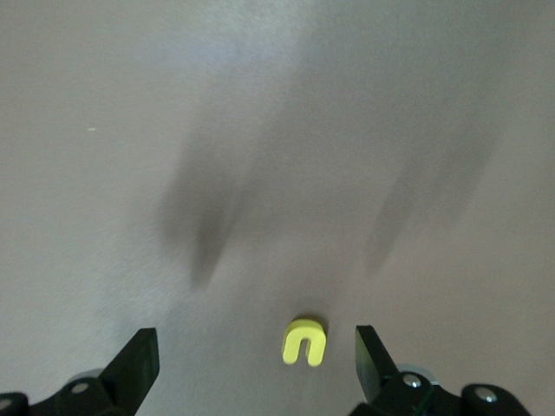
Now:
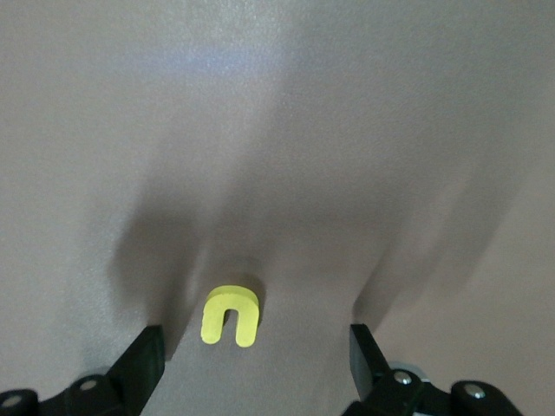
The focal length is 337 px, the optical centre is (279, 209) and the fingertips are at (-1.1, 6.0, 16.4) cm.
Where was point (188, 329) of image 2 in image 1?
[271, 352]
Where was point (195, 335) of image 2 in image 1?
[276, 357]
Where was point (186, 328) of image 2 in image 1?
[270, 352]
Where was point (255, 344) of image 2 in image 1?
[322, 363]
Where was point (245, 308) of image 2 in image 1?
[315, 337]
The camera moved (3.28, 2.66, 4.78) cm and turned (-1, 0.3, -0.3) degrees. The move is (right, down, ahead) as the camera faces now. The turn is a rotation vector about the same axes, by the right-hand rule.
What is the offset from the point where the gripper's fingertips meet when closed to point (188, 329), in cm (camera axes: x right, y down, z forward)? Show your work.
Match in image 1: (271, 352)
Lens distortion: small
Without the rotation = (271, 352) rotated by (1, -0.3, 0.3) degrees = (269, 345)
Shift in x = 269 - 188 = 81 px
Pixels from centre = 269 - 279 = -10 px
Depth = (focal length * move right - pixels from centre * move ahead) / shift = (337 * 3.28 - (-10) * 4.78) / 81 = (1105.36 - (-47.8)) / 81 = 1153.16 / 81 = 14.2 cm
Right of the camera = (x - centre x) * depth / focal length = (188 - 279) * 14.2 / 337 = -3.8 cm
Down from the camera = (y - centre y) * depth / focal length = (329 - 209) * 14.2 / 337 = 5.1 cm
From the fingertips = (right, down, depth) - fingertips = (-3.8, 5.1, 14.2) - (-1.1, 6.0, 16.4) = (-2.7, -0.9, -2.2) cm
Between the fingers? maybe
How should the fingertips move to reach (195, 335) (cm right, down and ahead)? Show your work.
Match in image 1: (276, 357)
Lens distortion: small
Without the rotation = (276, 357) rotated by (1, -0.3, 0.3) degrees = (274, 350)
Shift in x = 274 - 195 = 79 px
Pixels from centre = 274 - 279 = -5 px
Depth = (focal length * move right - pixels from centre * move ahead) / shift = (337 * 3.28 - (-5) * 4.78) / 79 = (1105.36 - (-23.9)) / 79 = 1129.26 / 79 = 14.3 cm
Right of the camera = (x - centre x) * depth / focal length = (195 - 279) * 14.3 / 337 = -3.6 cm
Down from the camera = (y - centre y) * depth / focal length = (335 - 209) * 14.3 / 337 = 5.3 cm
From the fingertips = (right, down, depth) - fingertips = (-3.6, 5.3, 14.3) - (-1.1, 6.0, 16.4) = (-2.5, -0.7, -2.1) cm
Between the fingers? maybe
